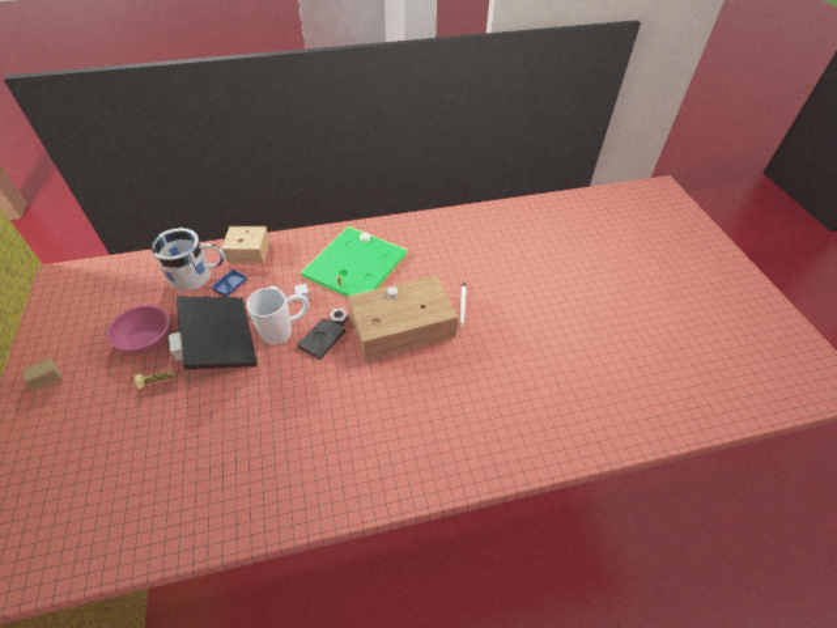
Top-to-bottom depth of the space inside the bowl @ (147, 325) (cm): 3.1 cm
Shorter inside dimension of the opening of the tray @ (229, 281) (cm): 4.0 cm
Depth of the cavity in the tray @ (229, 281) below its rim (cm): 0.8 cm
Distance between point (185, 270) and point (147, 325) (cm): 13.4 cm
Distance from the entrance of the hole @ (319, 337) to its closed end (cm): 0.5 cm
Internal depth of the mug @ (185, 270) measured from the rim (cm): 9.3 cm
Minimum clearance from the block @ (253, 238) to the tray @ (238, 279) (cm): 2.7 cm
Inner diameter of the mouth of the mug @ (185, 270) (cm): 8.4 cm
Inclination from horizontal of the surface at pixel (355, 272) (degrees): 1 deg
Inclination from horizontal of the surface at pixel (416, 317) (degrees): 0 deg
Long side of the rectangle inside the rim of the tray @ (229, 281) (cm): 6.1 cm
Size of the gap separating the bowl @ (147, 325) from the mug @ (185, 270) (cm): 7.5 cm
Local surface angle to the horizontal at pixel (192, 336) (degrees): 23 deg
